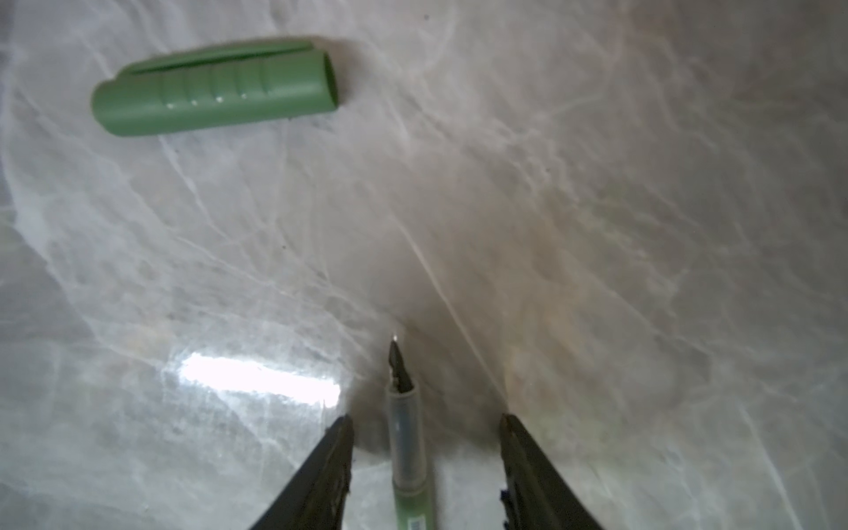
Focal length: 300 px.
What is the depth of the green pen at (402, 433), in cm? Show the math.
Real size: about 1.0 cm
Edges: (389, 435), (422, 431)
Apparent size = sqrt((422 - 389)^2 + (435 - 431)^2) = 33 px
Distance = focal length * real size / apparent size = 300 * 1.0 / 33 = 9.1 cm
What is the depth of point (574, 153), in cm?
8.5
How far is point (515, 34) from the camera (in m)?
0.080
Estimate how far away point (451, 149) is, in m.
0.084
